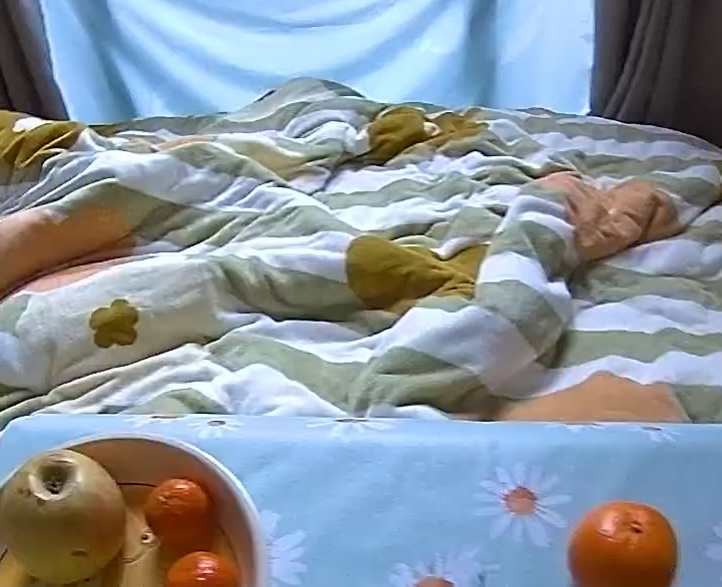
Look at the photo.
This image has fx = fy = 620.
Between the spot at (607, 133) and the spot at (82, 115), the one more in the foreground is the spot at (607, 133).
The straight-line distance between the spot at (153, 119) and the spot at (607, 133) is 3.2 ft.
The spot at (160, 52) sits 4.7 ft from the camera.
